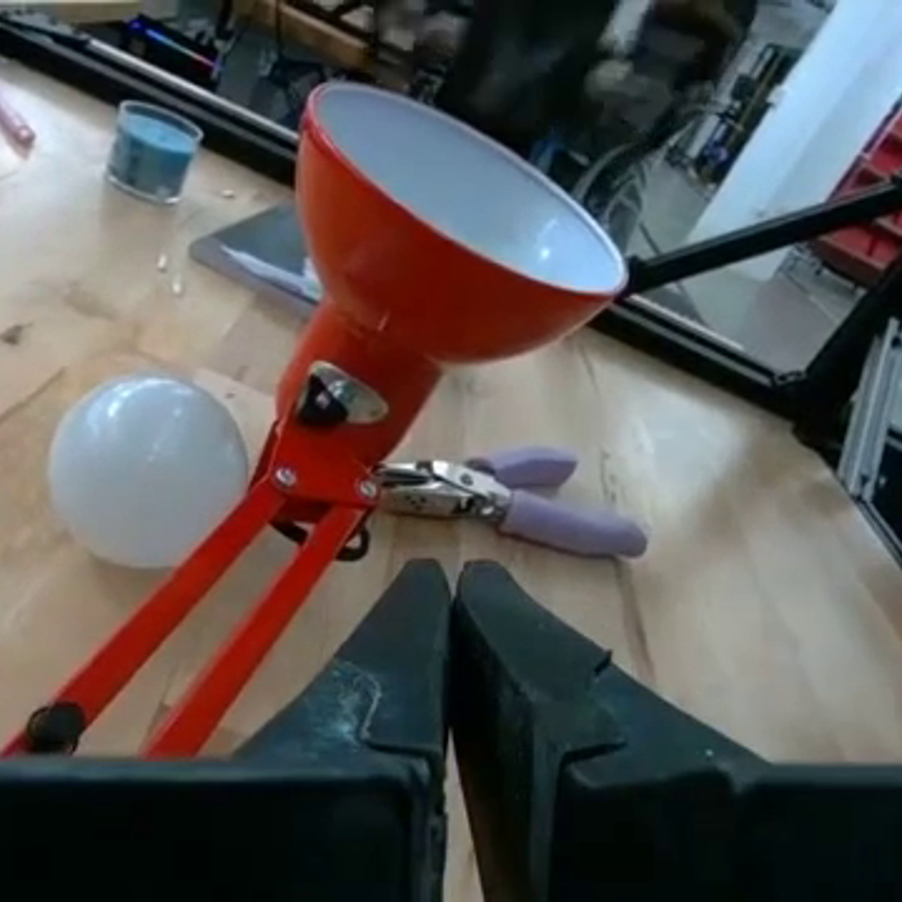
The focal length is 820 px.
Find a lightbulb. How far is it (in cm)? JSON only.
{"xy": [149, 447], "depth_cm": 22.0}
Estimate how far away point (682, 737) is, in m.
0.061
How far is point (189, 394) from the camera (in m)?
0.231
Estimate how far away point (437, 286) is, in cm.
23.4
